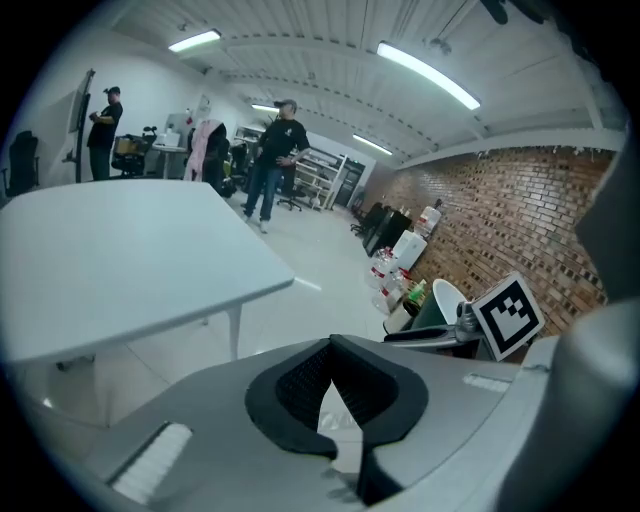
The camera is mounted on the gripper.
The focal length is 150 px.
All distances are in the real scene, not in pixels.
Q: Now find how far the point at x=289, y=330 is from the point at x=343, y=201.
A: 5.12 m
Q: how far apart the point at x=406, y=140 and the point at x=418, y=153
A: 0.57 m
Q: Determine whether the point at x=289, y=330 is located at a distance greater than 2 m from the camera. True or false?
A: false
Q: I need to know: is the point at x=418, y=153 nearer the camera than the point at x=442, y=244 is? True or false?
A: false
